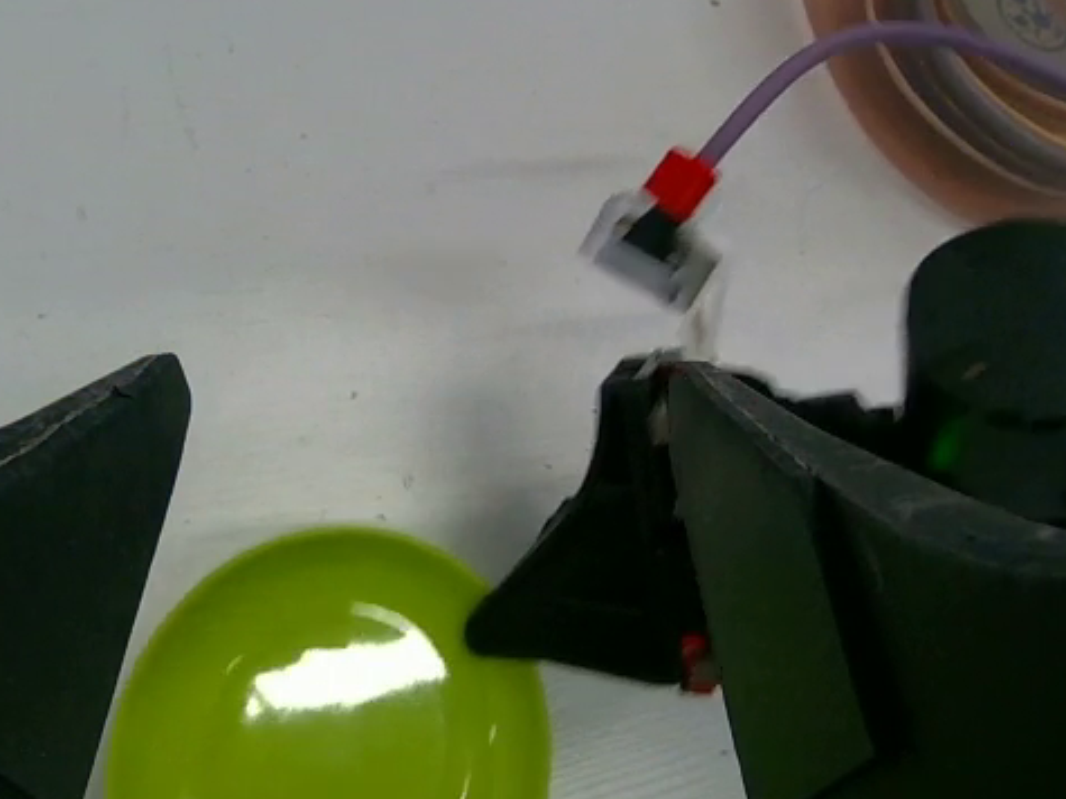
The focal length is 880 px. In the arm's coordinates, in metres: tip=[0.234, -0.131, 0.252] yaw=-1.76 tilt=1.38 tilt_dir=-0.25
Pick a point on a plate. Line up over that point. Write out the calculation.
Plate: at (308, 681)
Where the gripper would land: (288, 574)
Gap right in the picture ≈ 0.013 m
Gap up in the picture ≈ -0.034 m
Picture right, in the arm's axes = (cos(yaw), sin(yaw)) = (cos(-1.76), sin(-1.76)) = (-0.188, -0.982)
Picture up, in the arm's axes = (-sin(yaw), cos(yaw)) = (0.982, -0.188)
Move = gap right * picture right + gap up * picture up = 0.013 * (-0.188, -0.982) + (-0.034) * (0.982, -0.188) = (-0.036, -0.006) m
Goal = tip + move = (0.234, -0.131) + (-0.036, -0.006) = (0.198, -0.137) m
Length of the move = sqrt((-0.036)^2 + (-0.006)^2) = 0.036 m
Already lined up (within 0.02 m)? 0.036 >= 0.02, so no
